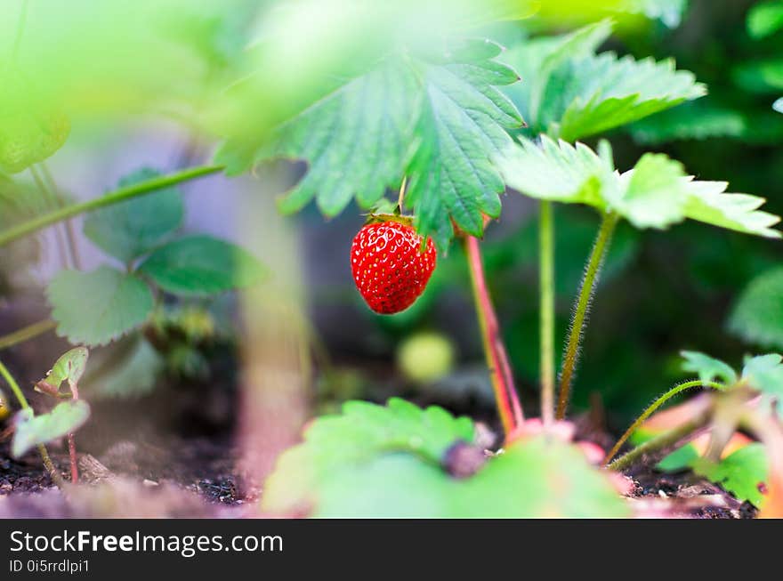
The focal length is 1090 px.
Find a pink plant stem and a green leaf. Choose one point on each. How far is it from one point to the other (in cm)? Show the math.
Pink plant stem: at (493, 342), depth: about 26.0 cm
Green leaf: at (416, 472), depth: about 19.0 cm
Offset in the image plane: about 2.7 cm
Depth offset = 26.0 - 19.0 = 7.0 cm
Straight-line distance = sqrt(offset in the image plane^2 + depth offset^2) = sqrt(2.7^2 + 7.0^2) = 7.5 cm
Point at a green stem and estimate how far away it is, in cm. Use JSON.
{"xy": [545, 309], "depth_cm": 25.0}
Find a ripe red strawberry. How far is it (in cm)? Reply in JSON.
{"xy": [391, 263], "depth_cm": 23.2}
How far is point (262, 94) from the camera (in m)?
0.219
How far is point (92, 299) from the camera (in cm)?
25.2
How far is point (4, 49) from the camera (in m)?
0.235
